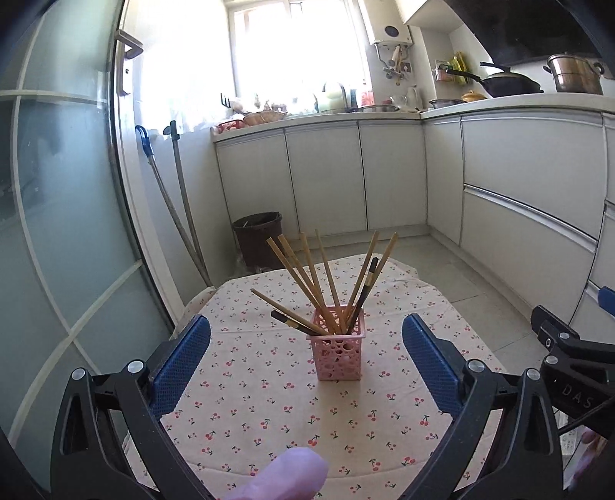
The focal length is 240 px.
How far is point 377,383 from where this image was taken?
0.308 m

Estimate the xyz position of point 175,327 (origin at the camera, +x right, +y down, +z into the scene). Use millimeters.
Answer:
(-320, 186, 491)

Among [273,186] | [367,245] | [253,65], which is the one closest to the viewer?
[273,186]

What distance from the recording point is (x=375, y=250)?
51.86 inches

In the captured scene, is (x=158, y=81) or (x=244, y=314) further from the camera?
(x=158, y=81)

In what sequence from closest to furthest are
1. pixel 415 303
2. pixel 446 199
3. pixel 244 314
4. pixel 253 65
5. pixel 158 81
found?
pixel 415 303
pixel 244 314
pixel 158 81
pixel 446 199
pixel 253 65

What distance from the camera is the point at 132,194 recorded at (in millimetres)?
392

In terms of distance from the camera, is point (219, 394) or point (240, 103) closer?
point (219, 394)

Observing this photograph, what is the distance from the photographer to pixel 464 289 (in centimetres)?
84.6

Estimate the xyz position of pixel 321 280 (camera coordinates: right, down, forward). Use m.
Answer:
(0.036, 0.074, 0.606)

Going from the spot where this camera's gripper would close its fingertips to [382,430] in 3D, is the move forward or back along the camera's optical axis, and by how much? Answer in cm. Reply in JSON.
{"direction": "forward", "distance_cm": 10.1}

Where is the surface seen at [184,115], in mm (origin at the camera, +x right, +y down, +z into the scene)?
(-539, -594, 809)

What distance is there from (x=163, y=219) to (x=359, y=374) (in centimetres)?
69.7

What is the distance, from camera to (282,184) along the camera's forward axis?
126.0cm

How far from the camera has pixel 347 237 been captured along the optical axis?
1.399 meters

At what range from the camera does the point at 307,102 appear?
1.570 metres

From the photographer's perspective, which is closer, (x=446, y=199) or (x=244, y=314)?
(x=244, y=314)

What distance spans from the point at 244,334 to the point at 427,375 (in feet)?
1.431

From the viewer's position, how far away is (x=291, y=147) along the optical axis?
1180 millimetres

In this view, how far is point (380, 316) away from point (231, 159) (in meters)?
1.132

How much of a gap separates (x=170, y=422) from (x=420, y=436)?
364mm

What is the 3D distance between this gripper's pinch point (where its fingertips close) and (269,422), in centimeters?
25.2

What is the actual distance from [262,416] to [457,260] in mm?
1168

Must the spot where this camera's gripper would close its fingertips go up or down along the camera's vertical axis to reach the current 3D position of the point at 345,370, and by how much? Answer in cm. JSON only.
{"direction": "down", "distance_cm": 14.1}

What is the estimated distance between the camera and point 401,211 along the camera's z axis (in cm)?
133.0

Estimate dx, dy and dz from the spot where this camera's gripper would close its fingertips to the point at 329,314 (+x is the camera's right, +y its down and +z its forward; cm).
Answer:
(3.3, 6.1, 21.5)

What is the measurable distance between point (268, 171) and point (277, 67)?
110.9 centimetres
